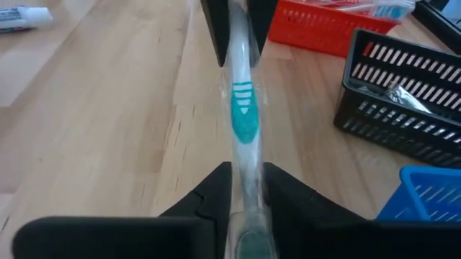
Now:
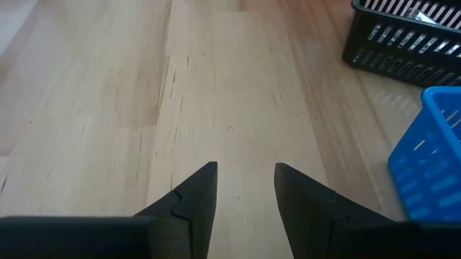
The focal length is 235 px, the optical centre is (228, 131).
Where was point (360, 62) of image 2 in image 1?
[349, 128]
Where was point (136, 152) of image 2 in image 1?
[138, 198]
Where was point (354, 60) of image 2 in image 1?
[344, 126]
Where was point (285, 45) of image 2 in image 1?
[283, 104]
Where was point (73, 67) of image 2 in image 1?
[86, 108]
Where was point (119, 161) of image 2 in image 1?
[121, 206]
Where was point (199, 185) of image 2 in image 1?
on the gripper
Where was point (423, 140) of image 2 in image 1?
[402, 211]
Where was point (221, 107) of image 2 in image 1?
[221, 159]
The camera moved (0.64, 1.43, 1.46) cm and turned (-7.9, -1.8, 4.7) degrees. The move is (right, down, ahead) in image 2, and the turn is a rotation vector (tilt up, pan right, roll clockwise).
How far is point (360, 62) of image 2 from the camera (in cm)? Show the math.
In image 1: (349, 128)
Lens distortion: small
With the camera's turn undone = (349, 128) rotated by (7.9, 1.8, -4.7) degrees = (358, 84)
Shift in y = 84 - 62 = 22 px
Pixels from centre = 84 - 131 = -47 px
Depth = (focal length * move down - pixels from centre * move ahead) / shift = (235 * 1.43 - (-47) * 1.46) / 22 = (336.05 - (-68.62)) / 22 = 404.67 / 22 = 18.4 cm
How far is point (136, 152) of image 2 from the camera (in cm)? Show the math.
In image 1: (138, 198)
Lens distortion: small
With the camera's turn undone = (138, 198) rotated by (7.9, 1.8, -4.7) degrees = (153, 170)
Shift in y = 170 - 152 = 18 px
Pixels from centre = 170 - 131 = 39 px
Depth = (focal length * move down - pixels from centre * move ahead) / shift = (235 * 1.43 - 39 * 1.46) / 18 = (336.05 - 56.94) / 18 = 279.11 / 18 = 15.5 cm
